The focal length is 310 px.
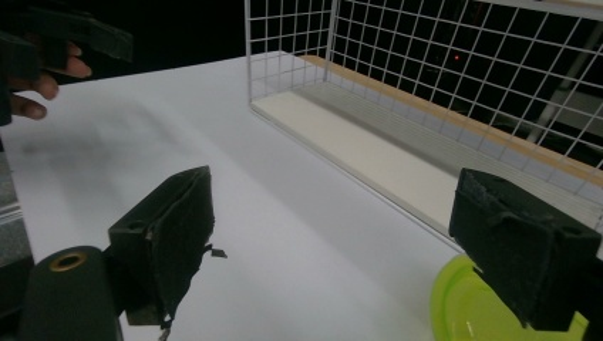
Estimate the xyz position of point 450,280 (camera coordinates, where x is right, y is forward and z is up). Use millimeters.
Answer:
(82, 169, -61)

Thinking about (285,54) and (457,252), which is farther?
(285,54)

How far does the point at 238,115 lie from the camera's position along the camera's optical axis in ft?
1.432

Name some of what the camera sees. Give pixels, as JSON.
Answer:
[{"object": "lid", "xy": [470, 310]}]

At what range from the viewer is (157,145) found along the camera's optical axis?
361 mm

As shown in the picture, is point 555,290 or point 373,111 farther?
point 373,111

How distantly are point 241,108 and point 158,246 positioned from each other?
1.343 feet

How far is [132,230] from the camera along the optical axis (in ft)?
0.193

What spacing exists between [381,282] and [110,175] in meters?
0.278

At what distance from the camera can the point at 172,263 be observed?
0.068 metres

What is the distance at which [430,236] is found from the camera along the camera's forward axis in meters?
0.279

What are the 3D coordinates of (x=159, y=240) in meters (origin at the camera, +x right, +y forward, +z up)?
(-0.029, 0.063, -0.014)

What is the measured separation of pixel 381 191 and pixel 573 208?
0.186 meters

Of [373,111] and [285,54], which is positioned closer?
[373,111]

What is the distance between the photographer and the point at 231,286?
0.225 m

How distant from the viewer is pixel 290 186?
0.320m

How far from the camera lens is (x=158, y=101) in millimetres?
451

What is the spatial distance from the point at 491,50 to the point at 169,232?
0.918 m
